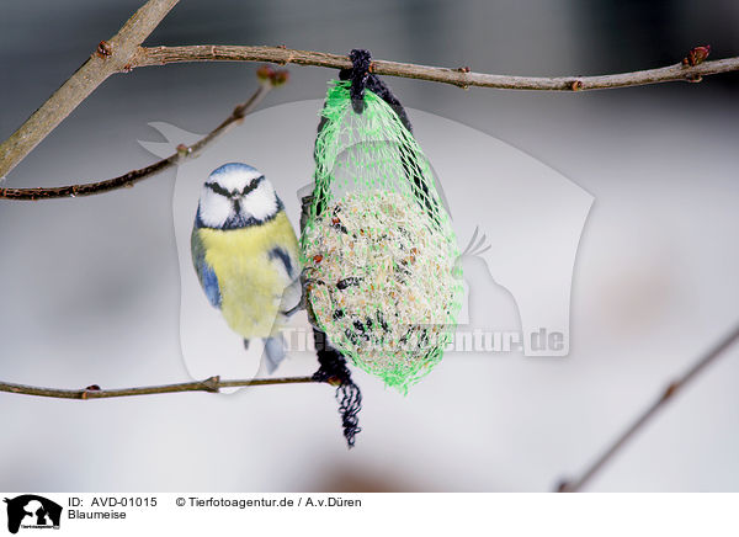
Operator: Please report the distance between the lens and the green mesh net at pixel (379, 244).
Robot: 17.6 inches from the camera.
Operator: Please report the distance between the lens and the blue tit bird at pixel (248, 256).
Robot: 18.6 inches from the camera.
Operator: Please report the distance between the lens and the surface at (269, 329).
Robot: 19.3 inches from the camera.
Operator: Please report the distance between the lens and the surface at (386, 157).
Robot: 19.0 inches from the camera.
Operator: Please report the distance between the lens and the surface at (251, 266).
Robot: 18.6 inches from the camera.
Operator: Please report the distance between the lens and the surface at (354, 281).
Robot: 17.5 inches from the camera.
